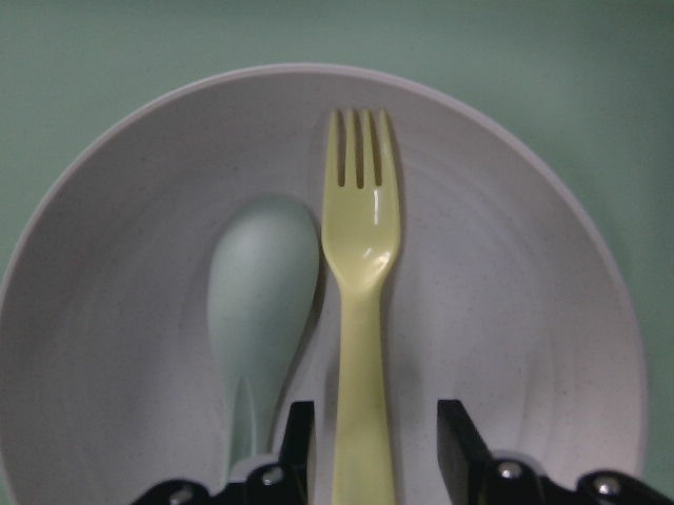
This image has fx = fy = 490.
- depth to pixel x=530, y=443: 16 centimeters
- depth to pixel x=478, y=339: 16 centimeters
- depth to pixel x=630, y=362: 14 centimeters
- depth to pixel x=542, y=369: 16 centimeters
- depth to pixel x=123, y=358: 17 centimeters
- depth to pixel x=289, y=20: 17 centimeters
